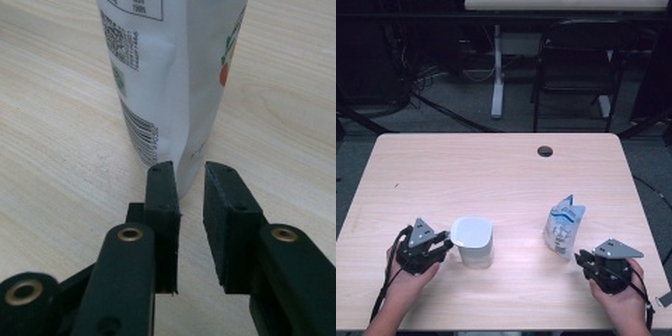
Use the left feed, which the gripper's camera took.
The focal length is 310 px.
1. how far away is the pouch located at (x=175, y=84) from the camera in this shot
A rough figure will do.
The distance from the camera to the pouch located at (x=175, y=84) is 10 cm.
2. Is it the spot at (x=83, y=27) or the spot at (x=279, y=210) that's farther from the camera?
Of the two, the spot at (x=83, y=27) and the spot at (x=279, y=210), the farther is the spot at (x=83, y=27).
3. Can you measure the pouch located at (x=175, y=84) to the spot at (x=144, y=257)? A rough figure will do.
The segment joining the pouch located at (x=175, y=84) and the spot at (x=144, y=257) has a length of 6 cm.
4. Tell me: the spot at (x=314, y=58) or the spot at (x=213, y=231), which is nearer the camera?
The spot at (x=314, y=58) and the spot at (x=213, y=231) differ in depth, and the closer of them is the spot at (x=213, y=231).
